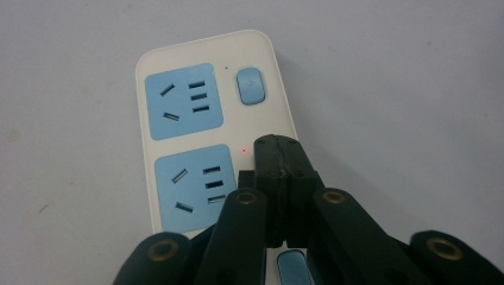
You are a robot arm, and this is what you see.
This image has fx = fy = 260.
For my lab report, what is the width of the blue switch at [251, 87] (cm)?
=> 1.1 cm
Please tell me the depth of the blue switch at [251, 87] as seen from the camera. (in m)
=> 0.121 m
